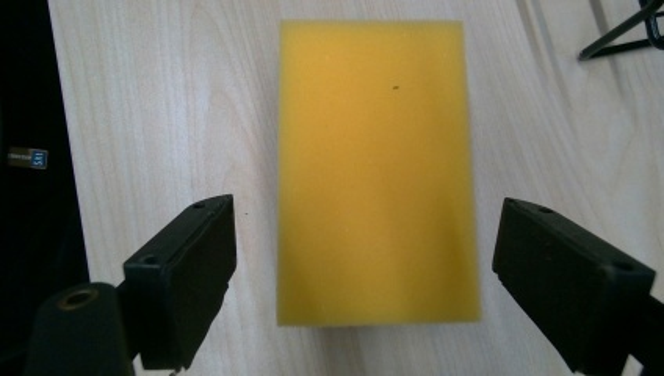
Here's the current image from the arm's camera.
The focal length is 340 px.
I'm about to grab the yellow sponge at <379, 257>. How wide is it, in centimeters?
6.8

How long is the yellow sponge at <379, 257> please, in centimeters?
10.8

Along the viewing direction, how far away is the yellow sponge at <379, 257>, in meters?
0.117

